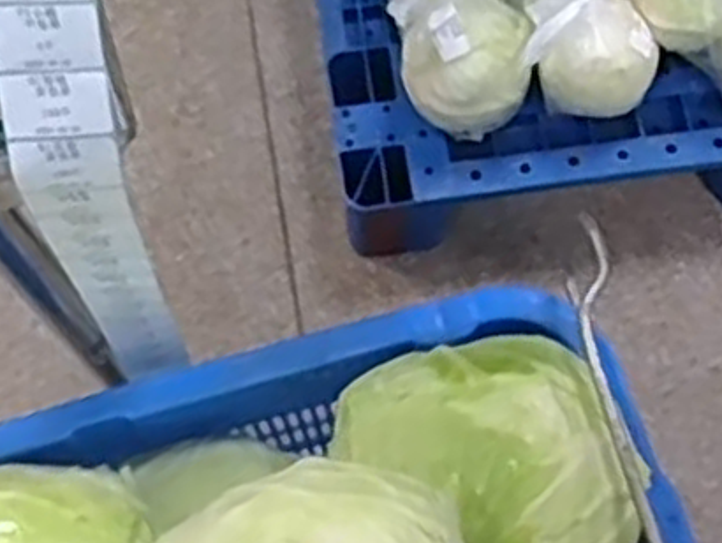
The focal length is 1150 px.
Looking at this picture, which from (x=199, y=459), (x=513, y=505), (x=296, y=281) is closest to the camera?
(x=513, y=505)

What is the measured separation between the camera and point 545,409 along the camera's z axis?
26.35 inches

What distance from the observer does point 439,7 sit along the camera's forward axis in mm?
1067

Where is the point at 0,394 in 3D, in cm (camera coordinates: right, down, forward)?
(-39.3, 13.3, 127.9)

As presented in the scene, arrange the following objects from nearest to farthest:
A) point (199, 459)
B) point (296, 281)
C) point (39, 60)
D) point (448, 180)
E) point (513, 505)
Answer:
point (39, 60)
point (513, 505)
point (199, 459)
point (448, 180)
point (296, 281)

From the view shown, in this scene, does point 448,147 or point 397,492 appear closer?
point 397,492

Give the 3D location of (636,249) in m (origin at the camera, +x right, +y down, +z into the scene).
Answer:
(0.314, -0.025, 1.292)

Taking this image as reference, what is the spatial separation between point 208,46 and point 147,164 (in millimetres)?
174

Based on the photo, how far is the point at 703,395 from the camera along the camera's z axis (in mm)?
1222

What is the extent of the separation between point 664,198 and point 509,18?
0.343m

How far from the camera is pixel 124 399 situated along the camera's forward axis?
776 mm

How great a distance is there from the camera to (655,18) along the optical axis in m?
1.102

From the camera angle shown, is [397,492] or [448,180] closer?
[397,492]

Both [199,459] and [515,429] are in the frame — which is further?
[199,459]

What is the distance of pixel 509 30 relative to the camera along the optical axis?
1096 mm

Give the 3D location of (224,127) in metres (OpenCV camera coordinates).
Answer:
(-0.161, -0.170, 1.365)

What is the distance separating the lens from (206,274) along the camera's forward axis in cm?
129.6

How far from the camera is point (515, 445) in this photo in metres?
0.651

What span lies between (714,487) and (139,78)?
80.8cm

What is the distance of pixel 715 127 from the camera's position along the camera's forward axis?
1.171m

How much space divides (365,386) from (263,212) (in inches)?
25.65

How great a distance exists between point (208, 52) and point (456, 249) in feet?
1.308

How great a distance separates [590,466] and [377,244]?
649mm
